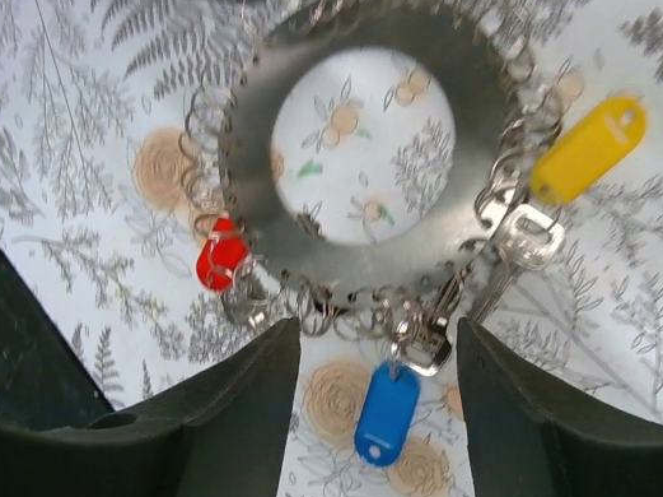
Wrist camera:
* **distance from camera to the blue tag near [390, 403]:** 22 cm
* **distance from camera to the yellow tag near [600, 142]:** 18 cm
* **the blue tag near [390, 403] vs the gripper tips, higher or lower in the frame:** lower
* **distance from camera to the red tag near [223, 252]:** 24 cm
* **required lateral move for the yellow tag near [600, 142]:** right
